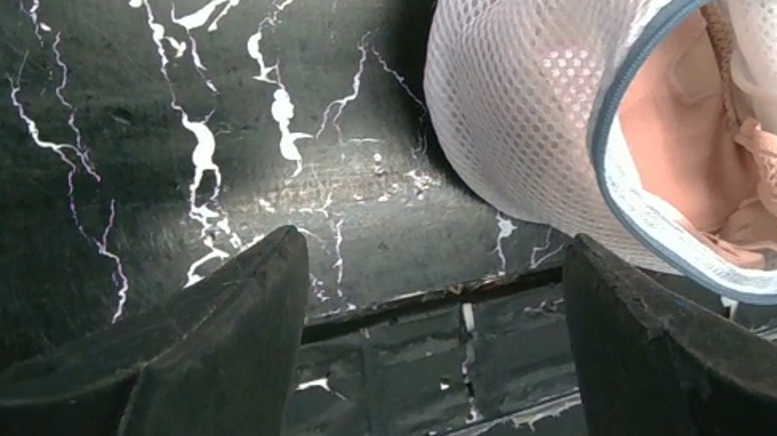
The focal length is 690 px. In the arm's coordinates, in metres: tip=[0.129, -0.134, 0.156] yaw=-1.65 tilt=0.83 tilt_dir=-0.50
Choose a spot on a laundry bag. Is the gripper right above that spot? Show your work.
Laundry bag: pixel (661, 133)
Where the gripper would land: (290, 163)
Offset right in the picture ~ 0.160 m
Offset up in the picture ~ 0.010 m
Picture right, in the arm's axes = (cos(yaw), sin(yaw)) = (cos(-1.65), sin(-1.65)) = (-0.079, -0.997)
Picture up, in the arm's axes = (-sin(yaw), cos(yaw)) = (0.997, -0.079)
Move = offset right * picture right + offset up * picture up = 0.160 * (-0.079, -0.997) + 0.010 * (0.997, -0.079) = (-0.003, -0.160) m
Goal = tip + move = (0.129, -0.134) + (-0.003, -0.160) = (0.126, -0.294) m
Length of the move = sqrt((-0.003)**2 + (-0.160)**2) = 0.160 m
Lined up (within 0.02 m)? 0.160 >= 0.02, so no
